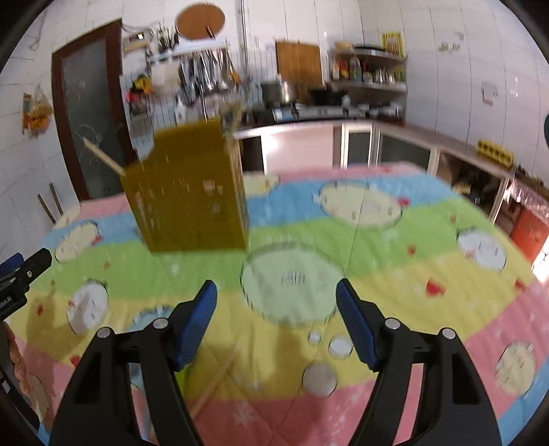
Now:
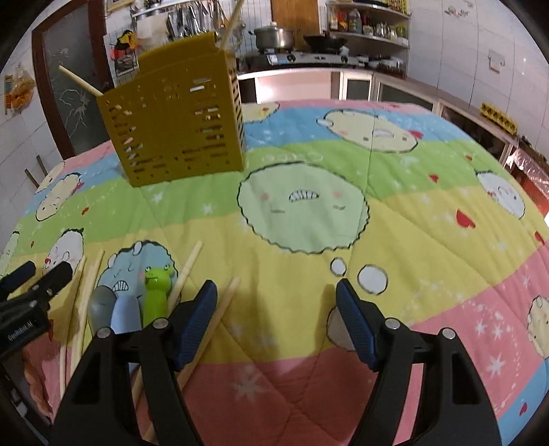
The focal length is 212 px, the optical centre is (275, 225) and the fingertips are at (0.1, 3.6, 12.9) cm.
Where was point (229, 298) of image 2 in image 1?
[233, 356]
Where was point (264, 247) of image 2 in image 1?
[259, 322]
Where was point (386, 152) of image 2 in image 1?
[370, 230]
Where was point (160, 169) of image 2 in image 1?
[175, 240]
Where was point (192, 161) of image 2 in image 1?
[203, 238]
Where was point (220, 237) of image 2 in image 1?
[226, 310]
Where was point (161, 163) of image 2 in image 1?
[176, 235]
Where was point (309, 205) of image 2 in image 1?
[296, 287]
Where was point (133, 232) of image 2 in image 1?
[155, 296]
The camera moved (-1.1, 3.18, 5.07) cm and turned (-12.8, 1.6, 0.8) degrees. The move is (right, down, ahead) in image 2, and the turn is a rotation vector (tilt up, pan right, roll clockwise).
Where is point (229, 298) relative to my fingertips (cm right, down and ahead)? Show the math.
Match in image 1: (233, 356)
Lens distortion: too large to triangulate
Estimated depth ~ 12.7 cm
Right of the camera ~ -2.9 cm
Down from the camera ~ 4.6 cm
From the fingertips = (right, down, depth) - fingertips = (-2.9, 4.6, 12.7) - (0.1, 3.6, 12.9) = (-3.0, 1.0, -0.2) cm
Between the fingers? maybe
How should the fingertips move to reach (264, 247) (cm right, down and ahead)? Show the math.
Match in image 1: (259, 322)
Lens distortion: too large to triangulate
Estimated depth ~ 15.1 cm
Right of the camera = (x - centre x) * depth / focal length = (264 - 275) * 15.1 / 212 = -0.8 cm
Down from the camera = (y - centre y) * depth / focal length = (247 - 225) * 15.1 / 212 = 1.6 cm
From the fingertips = (right, down, depth) - fingertips = (-0.8, 1.6, 15.1) - (0.1, 3.6, 12.9) = (-0.9, -2.0, 2.2) cm
Between the fingers? no
